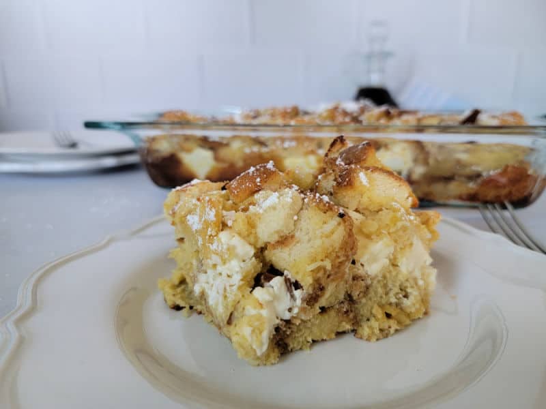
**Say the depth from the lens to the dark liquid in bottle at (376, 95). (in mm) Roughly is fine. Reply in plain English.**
The dark liquid in bottle at (376, 95) has a depth from the camera of 953 mm.

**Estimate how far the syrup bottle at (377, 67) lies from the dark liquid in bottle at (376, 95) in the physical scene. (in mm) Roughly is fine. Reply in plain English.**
As the crow flies, the dark liquid in bottle at (376, 95) to the syrup bottle at (377, 67) is 82 mm.

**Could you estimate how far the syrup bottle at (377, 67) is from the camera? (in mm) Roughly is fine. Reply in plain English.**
In camera coordinates, the syrup bottle at (377, 67) has a depth of 1015 mm.

